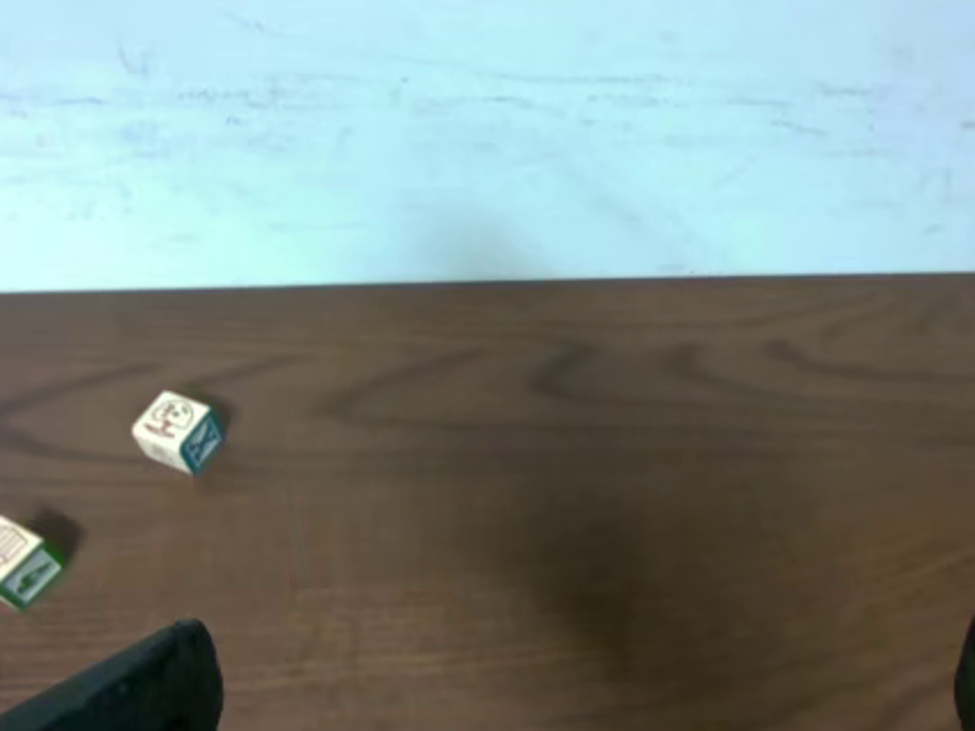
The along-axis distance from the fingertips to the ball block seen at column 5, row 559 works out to 0.221 m.
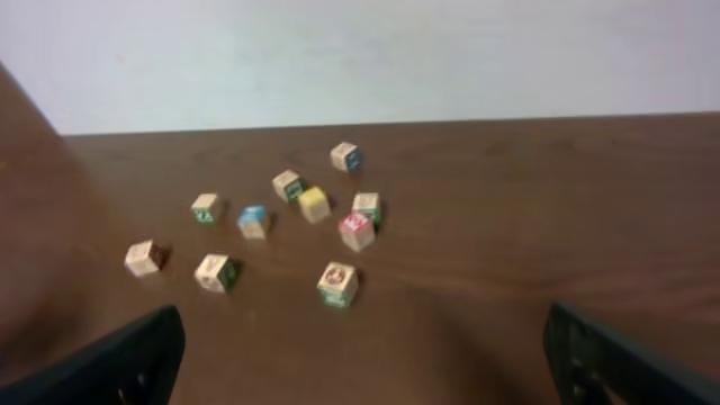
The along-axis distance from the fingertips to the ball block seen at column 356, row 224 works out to 0.301 m.
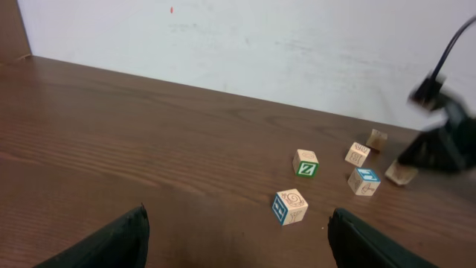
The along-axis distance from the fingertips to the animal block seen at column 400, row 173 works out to 0.254 m.
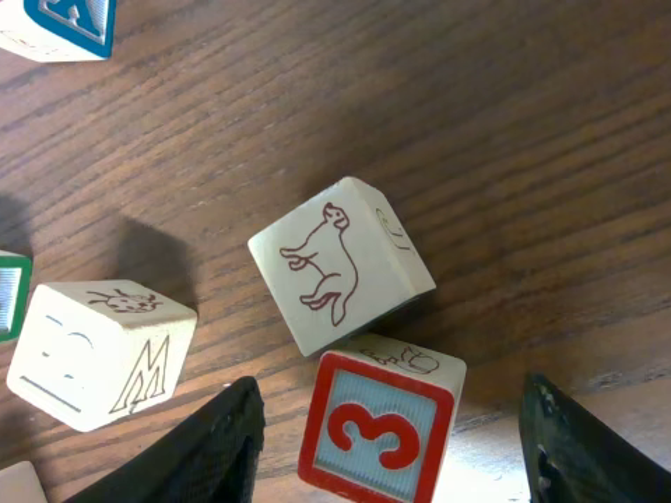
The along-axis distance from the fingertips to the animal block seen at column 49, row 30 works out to 0.075 m.
